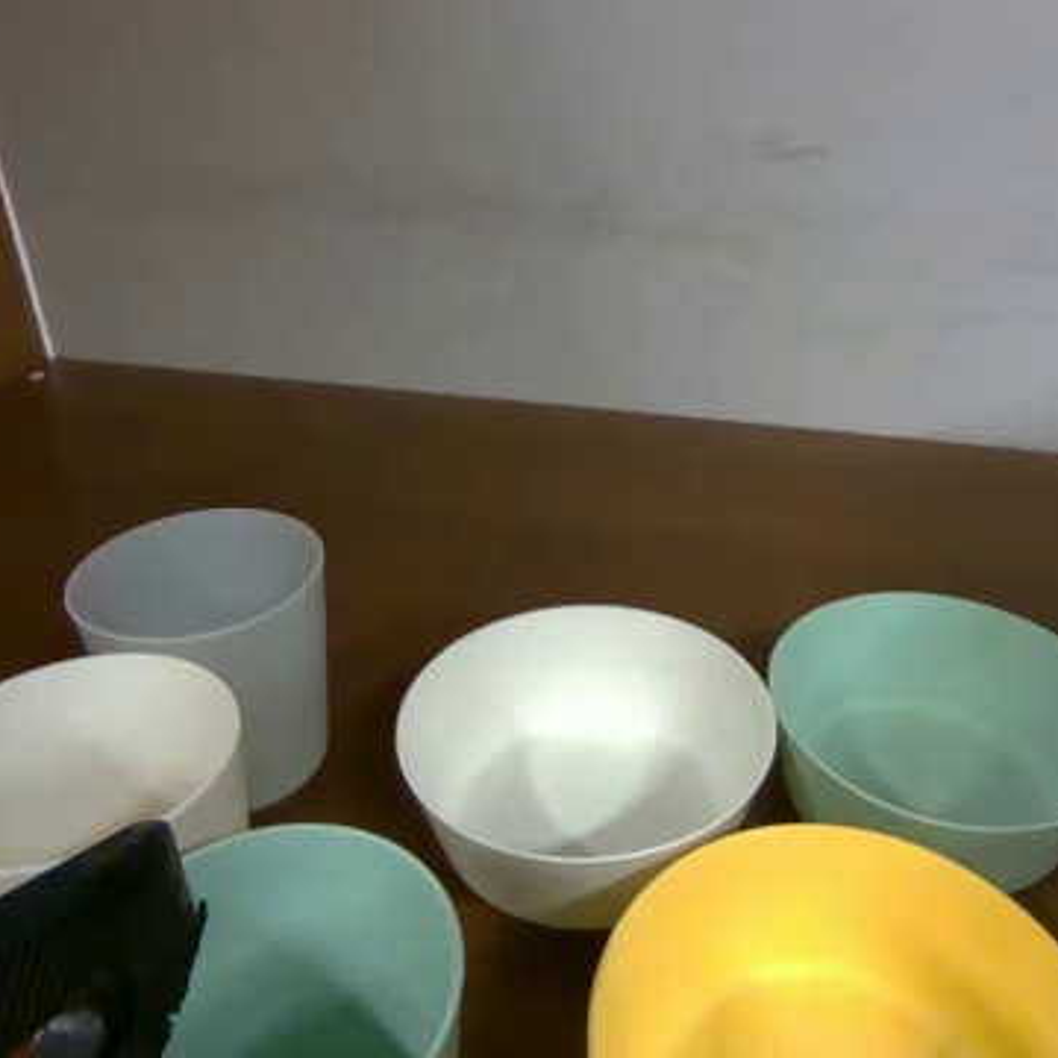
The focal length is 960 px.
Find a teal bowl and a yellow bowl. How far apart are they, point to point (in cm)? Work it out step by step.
Teal bowl: pixel (959, 730), depth ~ 36.6 cm
Yellow bowl: pixel (815, 941), depth ~ 26.6 cm
Difference across the image ~ 8.1 cm
Depth difference = 36.6 - 26.6 = 10.0 cm
Total distance = sqrt(difference across the image**2 + depth difference**2) = sqrt(8.1**2 + 10.0**2) = 12.9 cm
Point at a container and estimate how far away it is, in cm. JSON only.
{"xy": [586, 736], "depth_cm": 35.3}
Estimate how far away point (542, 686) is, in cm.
35.1
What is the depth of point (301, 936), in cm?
21.7
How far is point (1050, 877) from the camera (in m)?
0.310
